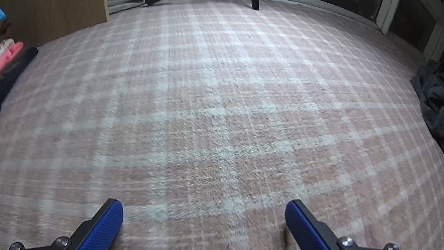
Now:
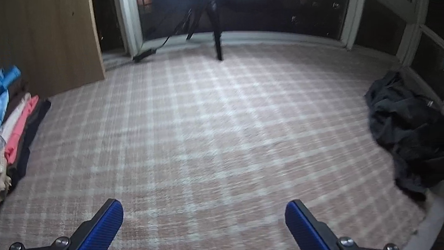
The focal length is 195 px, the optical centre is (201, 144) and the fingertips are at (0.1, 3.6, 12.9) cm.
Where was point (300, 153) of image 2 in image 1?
[353, 131]
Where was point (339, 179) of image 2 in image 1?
[397, 174]
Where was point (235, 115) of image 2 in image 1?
[288, 64]
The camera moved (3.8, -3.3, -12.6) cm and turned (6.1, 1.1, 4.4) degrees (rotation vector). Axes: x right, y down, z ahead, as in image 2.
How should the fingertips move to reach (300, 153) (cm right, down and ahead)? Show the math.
Match in image 1: (353, 131)
Lens distortion: too large to triangulate
Depth by eye: about 29.6 cm
Right of the camera: about 16.6 cm
Down from the camera: about 1.4 cm
Offset = (right, down, depth) - fingertips = (16.6, 1.4, 29.6) - (0.1, 3.6, 12.9) = (16.5, -2.2, 16.7) cm
Between the fingers? no
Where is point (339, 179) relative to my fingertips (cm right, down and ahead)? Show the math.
Match in image 1: (397, 174)
Lens distortion: too large to triangulate
Depth by eye: about 25.8 cm
Right of the camera: about 22.6 cm
Down from the camera: about 5.8 cm
Offset = (right, down, depth) - fingertips = (22.6, 5.8, 25.8) - (0.1, 3.6, 12.9) = (22.5, 2.2, 12.9) cm
Between the fingers? no
